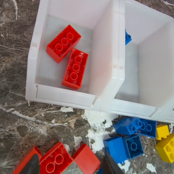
- fingertips to the red lego seen at (55, 161): 10.2cm.
